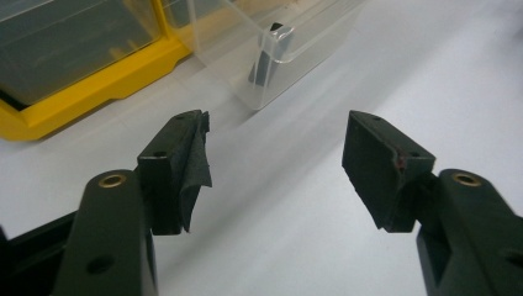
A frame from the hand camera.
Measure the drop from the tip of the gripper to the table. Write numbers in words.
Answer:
Ten centimetres.
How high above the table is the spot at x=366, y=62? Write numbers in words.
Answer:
Zero centimetres.
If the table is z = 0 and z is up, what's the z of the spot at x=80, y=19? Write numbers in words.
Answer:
Seven centimetres.
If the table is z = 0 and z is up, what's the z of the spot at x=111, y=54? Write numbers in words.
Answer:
Three centimetres.
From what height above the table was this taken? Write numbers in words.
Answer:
Twenty centimetres.
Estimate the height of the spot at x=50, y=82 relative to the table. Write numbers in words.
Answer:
Four centimetres.
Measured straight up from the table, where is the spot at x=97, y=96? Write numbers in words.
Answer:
Two centimetres.
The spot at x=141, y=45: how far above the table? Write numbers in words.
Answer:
Three centimetres.
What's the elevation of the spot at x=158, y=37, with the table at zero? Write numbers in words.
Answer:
Three centimetres.
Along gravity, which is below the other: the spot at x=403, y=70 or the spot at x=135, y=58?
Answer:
The spot at x=403, y=70.
